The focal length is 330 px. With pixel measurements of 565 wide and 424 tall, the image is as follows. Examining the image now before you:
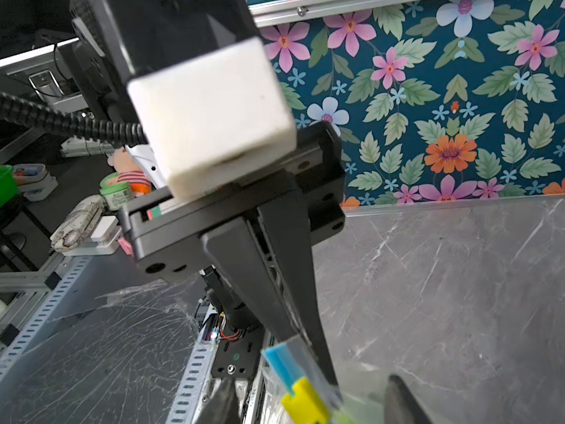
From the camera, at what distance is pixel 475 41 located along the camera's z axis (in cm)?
55.6

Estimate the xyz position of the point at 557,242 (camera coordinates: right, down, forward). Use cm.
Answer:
(49.8, 5.2, 57.2)

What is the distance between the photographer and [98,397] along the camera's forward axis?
0.558 metres

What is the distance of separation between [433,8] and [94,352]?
818mm

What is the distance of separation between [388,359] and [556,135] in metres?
0.529

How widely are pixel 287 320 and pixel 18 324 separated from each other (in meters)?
0.821

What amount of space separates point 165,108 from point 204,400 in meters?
0.537

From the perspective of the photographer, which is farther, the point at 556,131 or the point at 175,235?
the point at 556,131

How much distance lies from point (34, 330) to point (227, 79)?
0.839 m

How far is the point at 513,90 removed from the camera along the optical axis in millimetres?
590

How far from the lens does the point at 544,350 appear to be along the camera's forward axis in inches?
17.79

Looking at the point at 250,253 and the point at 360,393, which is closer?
the point at 250,253

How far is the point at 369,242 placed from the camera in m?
0.678

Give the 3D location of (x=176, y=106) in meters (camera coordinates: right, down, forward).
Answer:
(-0.020, -0.019, 0.064)

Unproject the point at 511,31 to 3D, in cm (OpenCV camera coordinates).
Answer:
(38.9, -28.6, 53.5)

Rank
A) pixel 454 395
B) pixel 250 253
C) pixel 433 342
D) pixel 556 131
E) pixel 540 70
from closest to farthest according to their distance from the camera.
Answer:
pixel 250 253, pixel 454 395, pixel 433 342, pixel 540 70, pixel 556 131

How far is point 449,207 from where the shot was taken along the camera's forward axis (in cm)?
68.7

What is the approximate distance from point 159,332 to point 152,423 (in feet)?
0.492

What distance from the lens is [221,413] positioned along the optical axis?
85mm

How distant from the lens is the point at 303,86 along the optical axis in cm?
66.1

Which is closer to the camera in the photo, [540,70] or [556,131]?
[540,70]

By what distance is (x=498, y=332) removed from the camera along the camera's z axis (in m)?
0.486

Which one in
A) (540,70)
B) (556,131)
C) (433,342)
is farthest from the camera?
(556,131)
